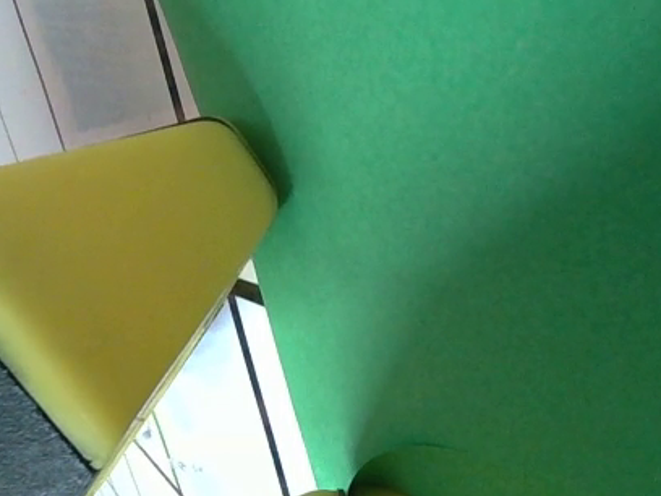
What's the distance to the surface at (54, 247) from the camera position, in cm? 6.6 cm from the camera.
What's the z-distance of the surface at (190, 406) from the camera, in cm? Roughly 17.2 cm.
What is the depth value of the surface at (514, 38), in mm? Roughly 52 mm.
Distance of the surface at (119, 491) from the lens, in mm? Its depth is about 394 mm.
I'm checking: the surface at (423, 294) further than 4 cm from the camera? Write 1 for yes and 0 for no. 1
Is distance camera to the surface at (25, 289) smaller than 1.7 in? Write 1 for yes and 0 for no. 0
